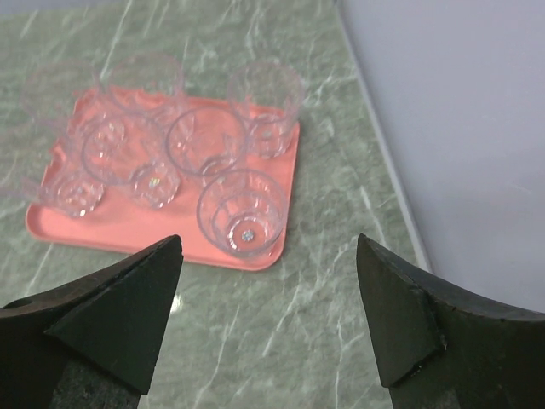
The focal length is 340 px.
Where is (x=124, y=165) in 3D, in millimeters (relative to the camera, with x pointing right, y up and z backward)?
(-198, 47, -428)

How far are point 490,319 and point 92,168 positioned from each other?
46.3 centimetres

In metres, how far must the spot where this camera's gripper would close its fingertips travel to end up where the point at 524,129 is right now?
0.23

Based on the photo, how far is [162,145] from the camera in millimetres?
438

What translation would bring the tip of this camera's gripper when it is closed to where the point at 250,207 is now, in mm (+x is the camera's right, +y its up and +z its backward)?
(-29, 13, -257)

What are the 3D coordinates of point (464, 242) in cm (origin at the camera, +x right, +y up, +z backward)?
(19.3, -4.1, -34.7)

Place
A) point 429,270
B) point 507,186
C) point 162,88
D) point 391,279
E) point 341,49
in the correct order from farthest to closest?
1. point 341,49
2. point 162,88
3. point 429,270
4. point 507,186
5. point 391,279

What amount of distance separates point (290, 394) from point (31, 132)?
46.7cm

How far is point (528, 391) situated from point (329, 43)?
1.766 ft

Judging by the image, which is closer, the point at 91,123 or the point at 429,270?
the point at 429,270

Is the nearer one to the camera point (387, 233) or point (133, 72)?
point (387, 233)

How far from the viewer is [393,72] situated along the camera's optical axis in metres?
0.44

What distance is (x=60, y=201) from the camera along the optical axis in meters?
0.41

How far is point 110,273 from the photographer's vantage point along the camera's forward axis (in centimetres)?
9.7

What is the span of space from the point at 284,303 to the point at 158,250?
10.55 inches

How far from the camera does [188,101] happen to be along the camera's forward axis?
46.5 centimetres

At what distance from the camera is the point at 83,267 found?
382 mm

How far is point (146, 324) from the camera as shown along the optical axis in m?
0.11

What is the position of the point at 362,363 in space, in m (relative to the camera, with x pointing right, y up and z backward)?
(0.087, -0.167, -0.346)

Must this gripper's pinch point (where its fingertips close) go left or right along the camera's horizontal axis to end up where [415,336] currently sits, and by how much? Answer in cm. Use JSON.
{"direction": "right", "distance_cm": 3.9}

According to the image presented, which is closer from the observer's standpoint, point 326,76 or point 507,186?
point 507,186

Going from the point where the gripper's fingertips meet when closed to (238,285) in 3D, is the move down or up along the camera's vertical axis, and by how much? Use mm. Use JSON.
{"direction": "down", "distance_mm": 74}

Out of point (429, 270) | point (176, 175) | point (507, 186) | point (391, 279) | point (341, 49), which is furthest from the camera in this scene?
point (341, 49)

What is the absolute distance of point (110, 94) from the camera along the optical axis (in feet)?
1.53

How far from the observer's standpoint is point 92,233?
0.39 metres

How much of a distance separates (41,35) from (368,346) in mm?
641

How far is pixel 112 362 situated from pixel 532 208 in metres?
0.30
